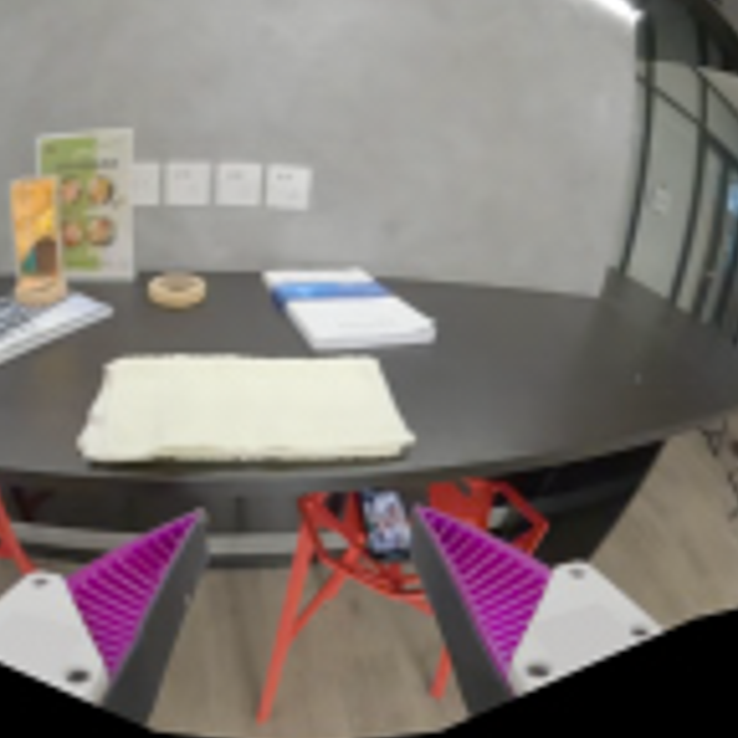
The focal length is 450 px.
Work out how far point (x=253, y=417) is from the camera's viewpoint. Round it.
Answer:
Around 19 inches
Is there a folded towel in this image? Return a boolean.
Answer:
True
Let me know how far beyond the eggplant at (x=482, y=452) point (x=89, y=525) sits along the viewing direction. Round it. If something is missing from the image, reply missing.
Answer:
missing
Point to a dark table, then give the depth in inches. If something is missing from the image, reply missing.
Answer:
(x=545, y=361), 30 inches
So how far away from us is point (x=171, y=248) in this picture? Round it.
Answer:
Around 33 inches
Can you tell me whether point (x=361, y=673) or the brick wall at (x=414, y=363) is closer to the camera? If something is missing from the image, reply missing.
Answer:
missing
